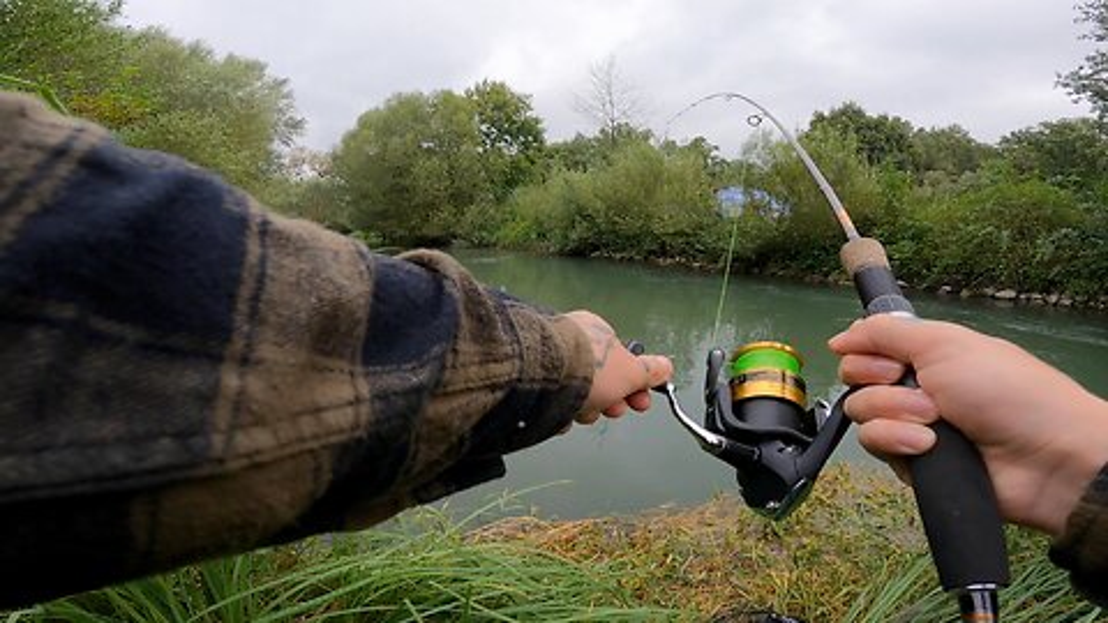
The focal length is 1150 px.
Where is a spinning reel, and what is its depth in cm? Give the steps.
Position in the image: (765, 425)
Edge pixels: (721, 349), (806, 494)
Size in pixels = sqrt((806 - 721)^2 + (494 - 349)^2) = 168 px
Real size ≈ 10.3 cm
Distance = focal length * real size / size in pixels = 1150 * 10.3 / 168 = 70.5 cm
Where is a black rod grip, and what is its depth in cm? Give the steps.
Position in the image: (947, 474)
Edge pixels: (878, 248), (984, 584)
Size in pixels = sqrt((984 - 878)^2 + (584 - 248)^2) = 352 px
Real size ≈ 20.6 cm
Distance = focal length * real size / size in pixels = 1150 * 20.6 / 352 = 67.3 cm
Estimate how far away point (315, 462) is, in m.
0.63
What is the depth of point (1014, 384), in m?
0.67
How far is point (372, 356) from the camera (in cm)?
63.9
